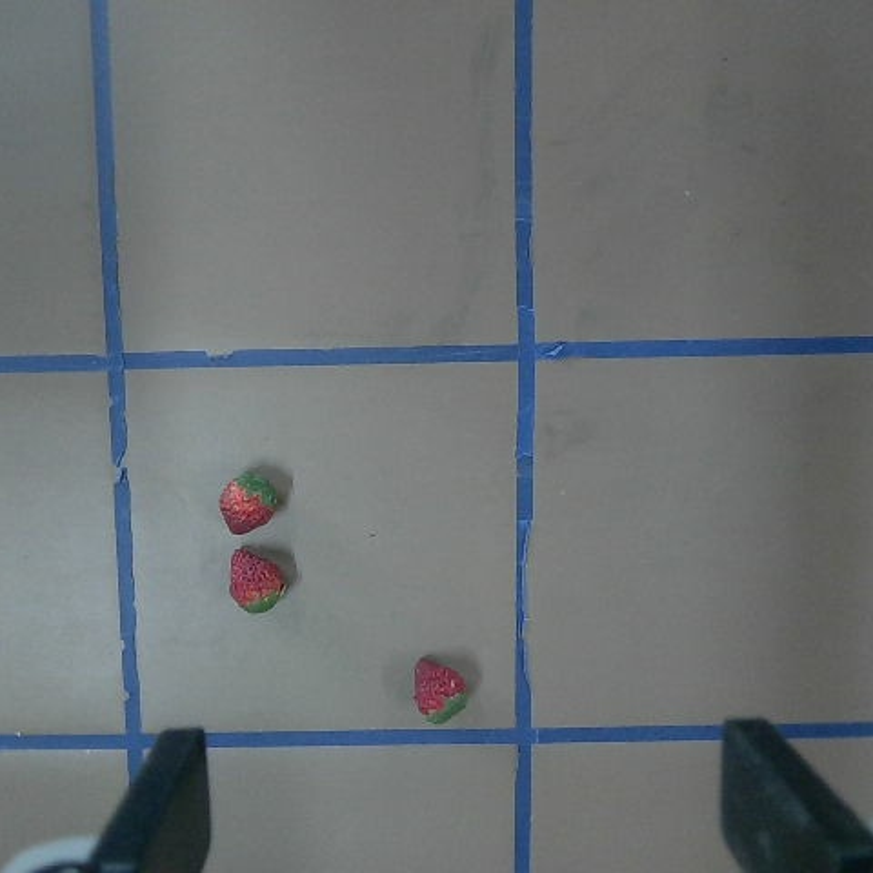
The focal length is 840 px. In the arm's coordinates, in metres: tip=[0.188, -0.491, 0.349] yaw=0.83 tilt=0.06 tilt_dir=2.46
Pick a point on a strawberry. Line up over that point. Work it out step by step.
Strawberry: at (439, 686)
Where the gripper would land: (424, 507)
Gap right in the picture: about 0.007 m
Gap up in the picture: about -0.104 m
Picture right, in the arm's axes = (cos(yaw), sin(yaw)) = (cos(0.83), sin(0.83)) = (0.675, 0.738)
Picture up, in the arm's axes = (-sin(yaw), cos(yaw)) = (-0.738, 0.675)
Move = gap right * picture right + gap up * picture up = 0.007 * (0.675, 0.738) + (-0.104) * (-0.738, 0.675) = (0.081, -0.065) m
New position = tip + move = (0.188, -0.491) + (0.081, -0.065) = (0.269, -0.556) m
Length of the move = sqrt(0.081^2 + (-0.065)^2) = 0.104 m
Lined up to begin with (within 0.02 m)? 0.104 >= 0.02, so no
